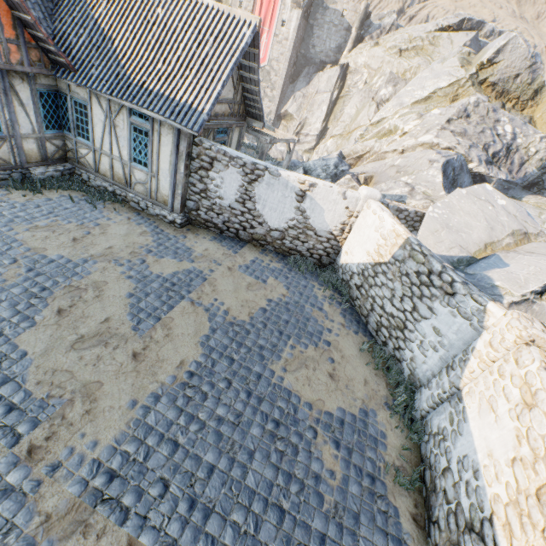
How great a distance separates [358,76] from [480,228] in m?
32.6

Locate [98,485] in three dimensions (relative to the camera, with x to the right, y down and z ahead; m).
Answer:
(-2.53, 3.07, 3.96)

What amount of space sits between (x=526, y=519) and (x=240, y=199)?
9402 millimetres

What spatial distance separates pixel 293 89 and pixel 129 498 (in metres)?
43.7

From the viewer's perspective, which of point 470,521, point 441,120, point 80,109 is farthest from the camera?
point 441,120

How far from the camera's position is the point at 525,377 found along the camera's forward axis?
429cm

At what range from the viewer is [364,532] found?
4430mm

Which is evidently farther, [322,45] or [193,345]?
[322,45]

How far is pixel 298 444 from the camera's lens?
521cm

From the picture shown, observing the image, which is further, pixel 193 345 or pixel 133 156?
pixel 133 156

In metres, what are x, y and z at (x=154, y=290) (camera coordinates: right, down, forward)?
(-3.12, 0.46, 7.22)

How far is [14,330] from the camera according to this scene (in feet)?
17.5

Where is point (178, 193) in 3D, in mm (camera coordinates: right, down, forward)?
(-3275, -2771, 9484)

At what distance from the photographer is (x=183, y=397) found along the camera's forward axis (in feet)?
17.3

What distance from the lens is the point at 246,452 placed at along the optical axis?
484cm

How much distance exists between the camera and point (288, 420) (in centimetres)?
553

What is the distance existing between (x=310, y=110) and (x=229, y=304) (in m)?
35.8

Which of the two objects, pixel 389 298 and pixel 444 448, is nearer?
pixel 444 448

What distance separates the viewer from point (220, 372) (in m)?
5.91

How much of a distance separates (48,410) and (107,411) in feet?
2.84

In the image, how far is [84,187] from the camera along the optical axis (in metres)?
9.84

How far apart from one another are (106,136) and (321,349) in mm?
9923

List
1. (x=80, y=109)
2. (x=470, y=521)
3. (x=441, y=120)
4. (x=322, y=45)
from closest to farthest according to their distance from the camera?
(x=470, y=521), (x=80, y=109), (x=441, y=120), (x=322, y=45)
